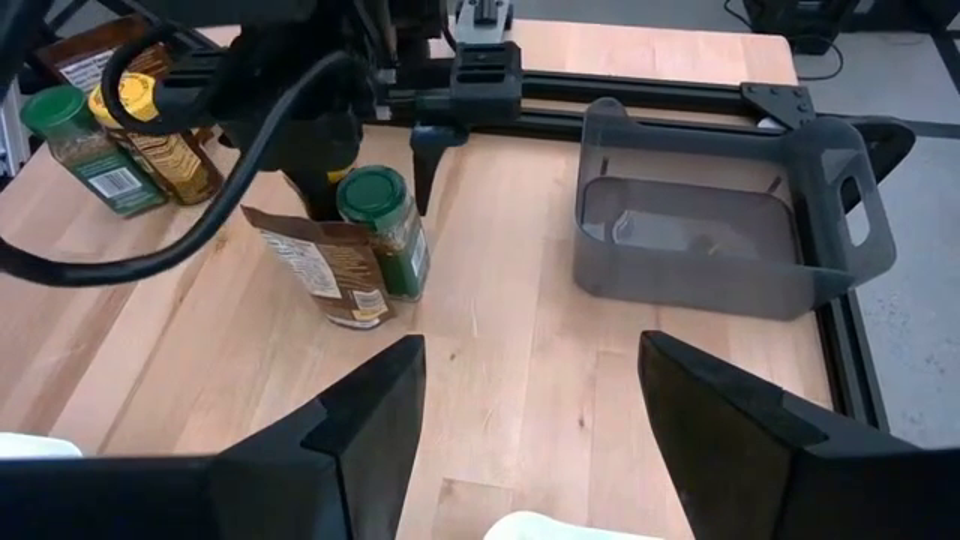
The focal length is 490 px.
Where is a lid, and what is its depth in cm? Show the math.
Position in the image: (371, 192)
Edges: (338, 194), (405, 194)
Apparent size = 405 - 338 = 67 px
Real size ≈ 4.2 cm
Depth = focal length * real size / apparent size = 490 * 4.2 / 67 = 30.7 cm
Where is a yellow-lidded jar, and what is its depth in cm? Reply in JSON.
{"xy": [182, 170], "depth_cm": 40.0}
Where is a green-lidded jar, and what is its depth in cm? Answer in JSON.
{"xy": [54, 113], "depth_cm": 34.9}
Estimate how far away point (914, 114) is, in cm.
172.1
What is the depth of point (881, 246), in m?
0.301
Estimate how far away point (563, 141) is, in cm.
46.4
